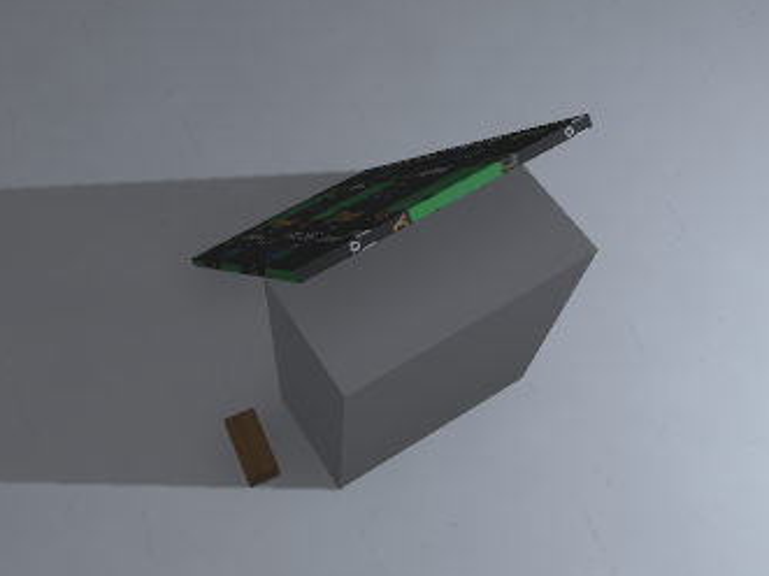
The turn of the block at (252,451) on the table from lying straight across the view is 65 deg.
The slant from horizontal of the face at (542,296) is 89 deg.
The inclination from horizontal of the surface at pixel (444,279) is 0 deg.
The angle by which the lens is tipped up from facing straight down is 29 deg.
